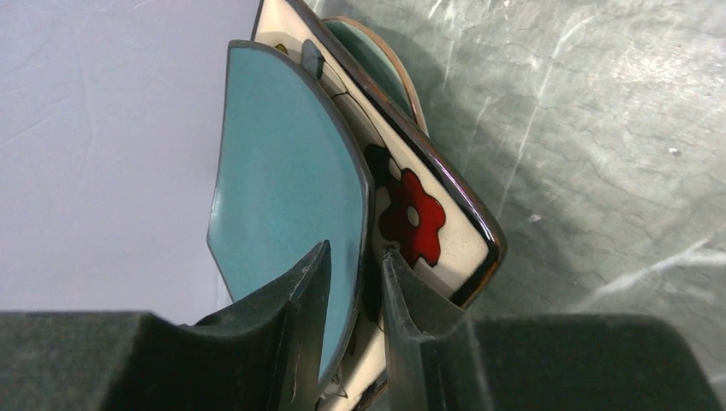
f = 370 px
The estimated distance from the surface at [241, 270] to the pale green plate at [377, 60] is 18 centimetres.
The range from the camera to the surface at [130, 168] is 41 centimetres.
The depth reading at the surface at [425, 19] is 17 centimetres.
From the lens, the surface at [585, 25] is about 11 centimetres away.
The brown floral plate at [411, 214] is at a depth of 14 centimetres.
